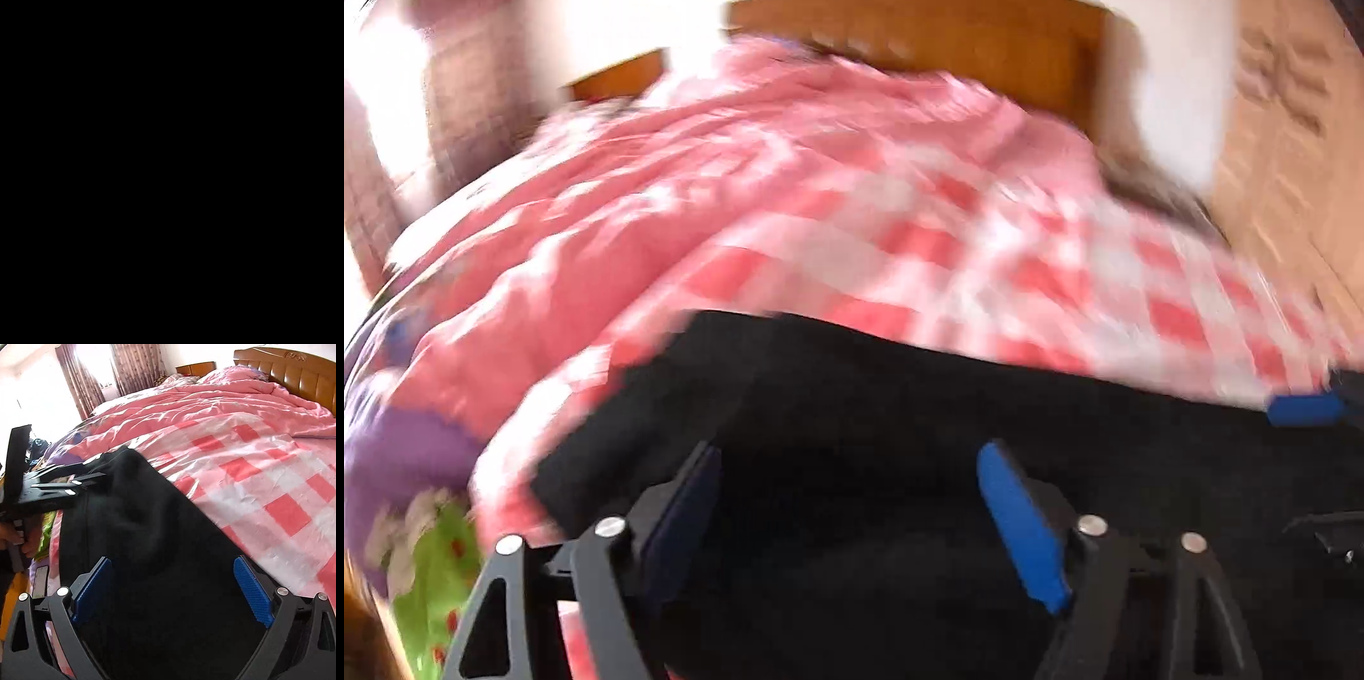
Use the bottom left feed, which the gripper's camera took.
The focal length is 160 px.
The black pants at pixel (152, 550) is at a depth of 17.9 centimetres.
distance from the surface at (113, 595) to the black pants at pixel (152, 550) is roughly 7.0 centimetres
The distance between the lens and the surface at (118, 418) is 64.7 centimetres.
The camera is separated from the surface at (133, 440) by 38.7 centimetres.
